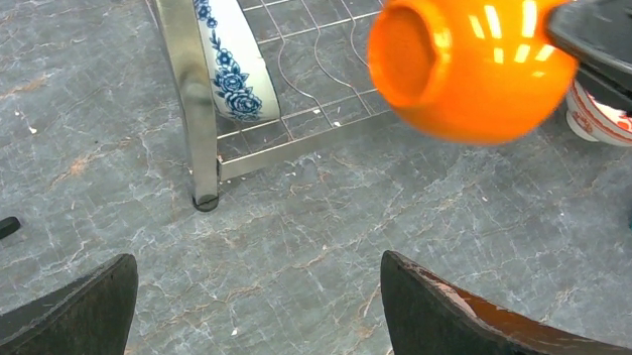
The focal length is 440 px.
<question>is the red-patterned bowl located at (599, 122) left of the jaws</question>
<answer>no</answer>
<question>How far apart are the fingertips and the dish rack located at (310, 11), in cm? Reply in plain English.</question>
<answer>Straight-line range from the fingertips to the dish rack located at (310, 11): 41.2cm.</answer>
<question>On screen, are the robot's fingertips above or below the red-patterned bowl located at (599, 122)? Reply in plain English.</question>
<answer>In the photo, the robot's fingertips are below the red-patterned bowl located at (599, 122).</answer>
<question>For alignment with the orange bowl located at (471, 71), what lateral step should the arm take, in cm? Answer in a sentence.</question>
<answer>Relative to the jaws, the side-to-side position of the orange bowl located at (471, 71) is 10.0cm to the right.</answer>
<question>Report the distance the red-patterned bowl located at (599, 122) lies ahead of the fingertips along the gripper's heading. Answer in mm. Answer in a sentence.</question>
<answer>The forward offset of the red-patterned bowl located at (599, 122) from the gripper's fingertips along the approach axis is 244mm.</answer>
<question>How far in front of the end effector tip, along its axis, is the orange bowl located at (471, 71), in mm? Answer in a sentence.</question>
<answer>The remaining forward travel before the fingers are even with the orange bowl located at (471, 71) is 98mm.</answer>
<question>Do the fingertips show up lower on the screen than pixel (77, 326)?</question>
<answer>No.</answer>
